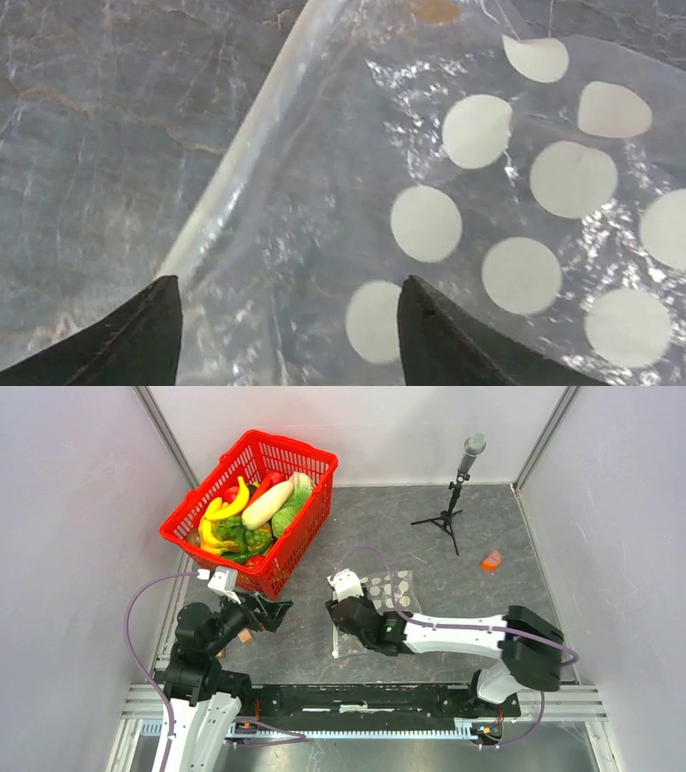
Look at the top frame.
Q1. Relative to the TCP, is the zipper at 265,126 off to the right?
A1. no

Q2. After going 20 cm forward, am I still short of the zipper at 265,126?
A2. no

